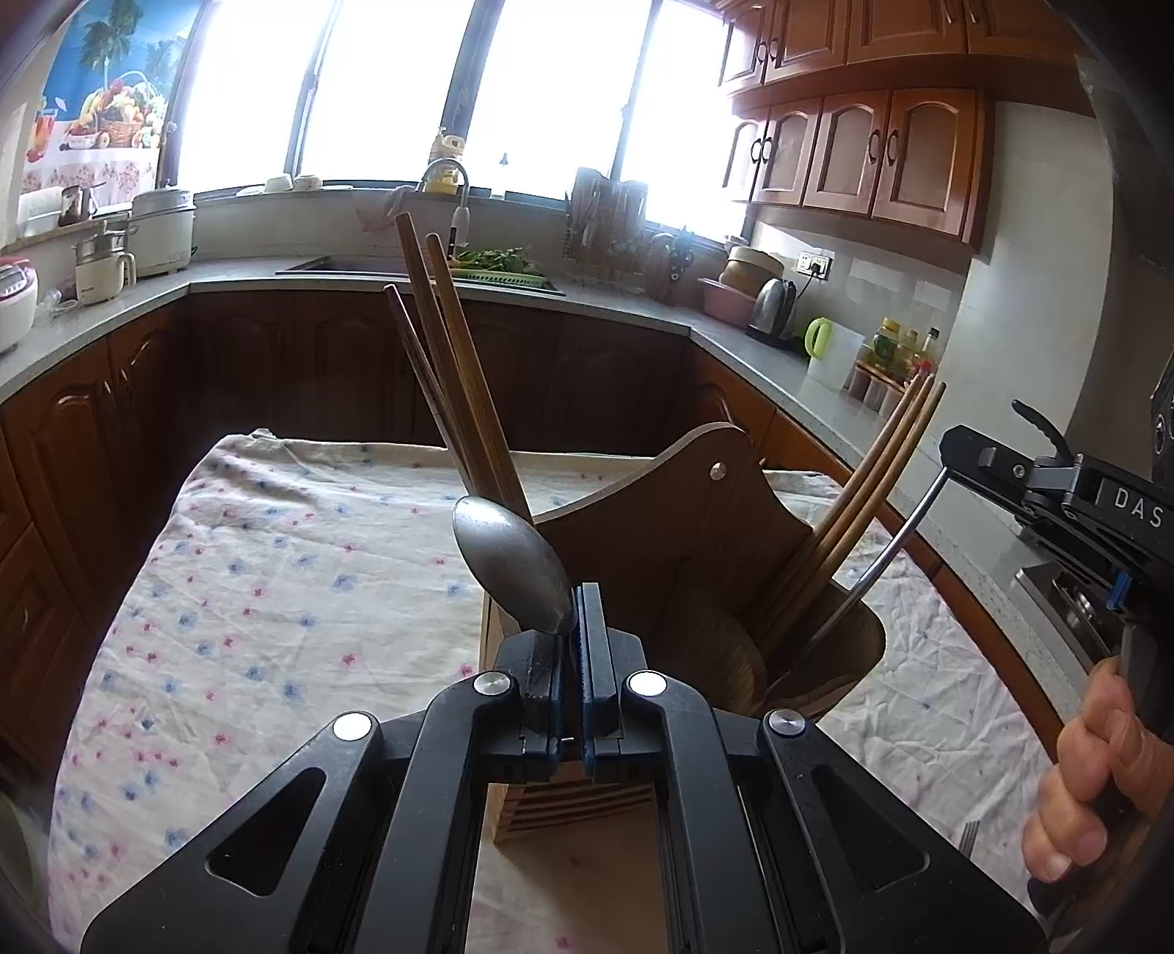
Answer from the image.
* **the spoon maximum length:** 0.039 m.
* **grip width for the spoon:** 0.017 m.
* **camera depth of the white flowered cloth:** 0.262 m.
